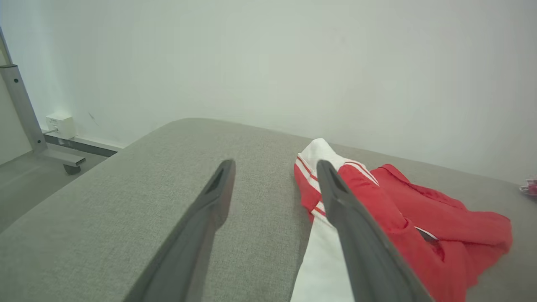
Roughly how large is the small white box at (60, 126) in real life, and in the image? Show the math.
Real size ~ 10.6 cm
Endpoints: (57, 113), (64, 138)
Apparent size = sqrt((64 - 57)**2 + (138 - 113)**2) = 26 px
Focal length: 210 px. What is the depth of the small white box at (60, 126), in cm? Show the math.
Depth = focal length * real size / apparent size = 210 * 10.6 / 26 = 85.6 cm
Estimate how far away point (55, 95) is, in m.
0.756
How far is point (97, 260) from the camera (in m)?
0.192
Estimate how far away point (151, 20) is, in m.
0.599
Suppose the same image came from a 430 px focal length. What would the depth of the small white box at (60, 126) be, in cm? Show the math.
Depth = focal length * real size / apparent size = 430 * 10.6 / 26 = 175.3 cm
